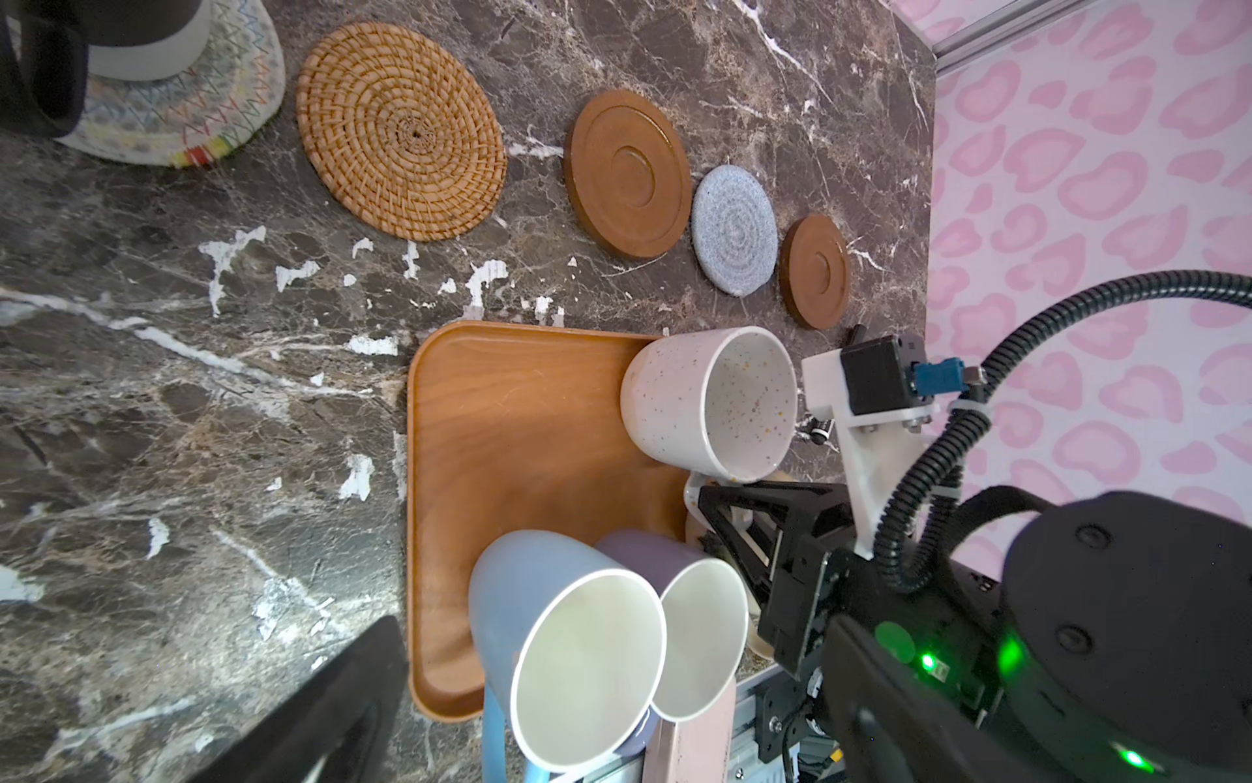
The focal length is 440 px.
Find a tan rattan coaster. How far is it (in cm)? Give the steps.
Pixel: (402, 137)
Edges: (328, 187), (471, 76)
Size in the image = √((471 − 328)² + (187 − 76)²) = 181 px
Actual size ≈ 10.4 cm
Distance = focal length × actual size / size in the image = 440 × 10.4 / 181 = 25.3 cm
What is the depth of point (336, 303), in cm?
22.9
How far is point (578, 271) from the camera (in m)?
0.31
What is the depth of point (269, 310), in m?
0.21
